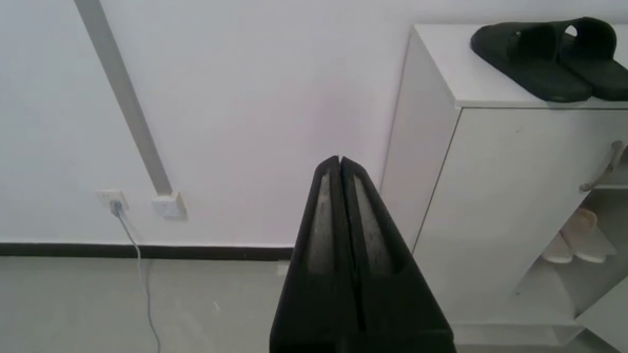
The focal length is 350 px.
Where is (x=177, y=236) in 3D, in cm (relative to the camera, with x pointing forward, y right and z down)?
(105.4, -42.1, 18.5)

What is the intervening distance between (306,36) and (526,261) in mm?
621

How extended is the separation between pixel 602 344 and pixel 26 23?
63.97 inches

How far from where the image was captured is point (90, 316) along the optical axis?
39.22 inches

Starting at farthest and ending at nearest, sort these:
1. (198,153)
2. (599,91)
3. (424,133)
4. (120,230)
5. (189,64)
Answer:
(120,230) > (198,153) > (189,64) > (424,133) > (599,91)

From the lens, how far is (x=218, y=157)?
85.3 cm

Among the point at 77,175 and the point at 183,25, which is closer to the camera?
the point at 183,25

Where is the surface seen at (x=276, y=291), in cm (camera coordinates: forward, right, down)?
(105.9, -11.7, 35.6)

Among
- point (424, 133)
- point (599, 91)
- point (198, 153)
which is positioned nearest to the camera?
point (599, 91)

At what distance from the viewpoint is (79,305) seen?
1.018 meters

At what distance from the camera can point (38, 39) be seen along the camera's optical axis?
65.9cm

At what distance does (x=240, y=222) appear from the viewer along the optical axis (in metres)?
1.017

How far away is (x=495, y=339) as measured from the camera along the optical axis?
1.005 metres

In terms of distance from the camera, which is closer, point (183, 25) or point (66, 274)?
point (183, 25)

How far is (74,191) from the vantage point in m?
0.925

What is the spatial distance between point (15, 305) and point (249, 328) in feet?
2.341

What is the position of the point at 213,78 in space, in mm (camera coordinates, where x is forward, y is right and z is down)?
(719, -210, -204)

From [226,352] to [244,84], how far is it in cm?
72.2

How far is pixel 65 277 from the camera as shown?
106.9 cm

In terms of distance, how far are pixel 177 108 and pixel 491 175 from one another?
0.637m

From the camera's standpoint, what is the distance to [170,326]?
986 mm

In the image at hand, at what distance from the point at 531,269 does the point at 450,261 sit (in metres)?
0.491

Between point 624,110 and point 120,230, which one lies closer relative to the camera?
point 624,110
